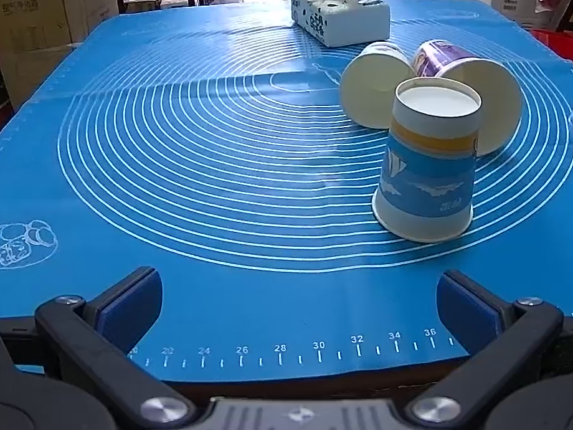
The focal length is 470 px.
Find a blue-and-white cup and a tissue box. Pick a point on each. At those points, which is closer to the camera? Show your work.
Blue-and-white cup: at (420, 201), depth ≈ 27.0 cm
Tissue box: at (337, 21), depth ≈ 54.6 cm
Depths: 27.0 < 54.6
Answer: blue-and-white cup
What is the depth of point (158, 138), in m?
0.398
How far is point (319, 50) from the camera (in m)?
0.561
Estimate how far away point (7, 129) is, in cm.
42.6
